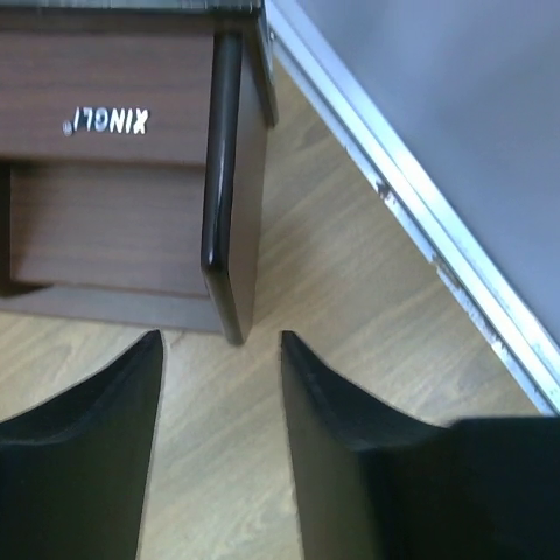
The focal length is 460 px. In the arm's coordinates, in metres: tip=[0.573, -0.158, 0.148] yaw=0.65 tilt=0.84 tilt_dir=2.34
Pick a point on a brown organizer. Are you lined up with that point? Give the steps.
Brown organizer: pixel (86, 145)
Going straight down, the gripper lands at: (239, 324)
Error right in the picture ~ -0.042 m
Error up in the picture ~ 0.065 m
Picture right, in the arm's axes = (cos(yaw), sin(yaw)) = (cos(0.65), sin(0.65)) = (0.796, 0.605)
Picture up, in the arm's axes = (-sin(yaw), cos(yaw)) = (-0.605, 0.796)
Move = error right * picture right + error up * picture up = -0.042 * (0.796, 0.605) + 0.065 * (-0.605, 0.796) = (-0.073, 0.026) m
Target = tip + move = (0.573, -0.158) + (-0.073, 0.026) = (0.500, -0.132) m
Length of the move = sqrt((-0.073)**2 + 0.026**2) = 0.077 m
Lined up (within 0.02 m)? 0.077 >= 0.02, so no
